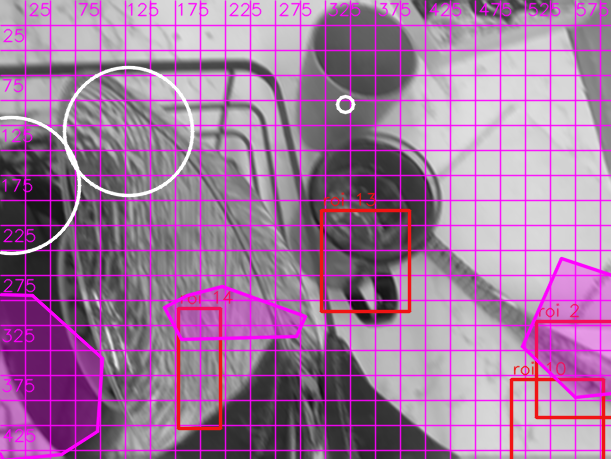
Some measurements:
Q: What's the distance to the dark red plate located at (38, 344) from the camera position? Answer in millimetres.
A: 273
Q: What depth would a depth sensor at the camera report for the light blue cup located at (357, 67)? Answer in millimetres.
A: 463
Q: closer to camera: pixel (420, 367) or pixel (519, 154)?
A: pixel (420, 367)
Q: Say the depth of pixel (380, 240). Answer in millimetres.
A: 459
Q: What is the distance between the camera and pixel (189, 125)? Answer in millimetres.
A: 481
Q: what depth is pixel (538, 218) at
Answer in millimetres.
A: 517
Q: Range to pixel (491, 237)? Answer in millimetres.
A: 497
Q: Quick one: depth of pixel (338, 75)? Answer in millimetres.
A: 473
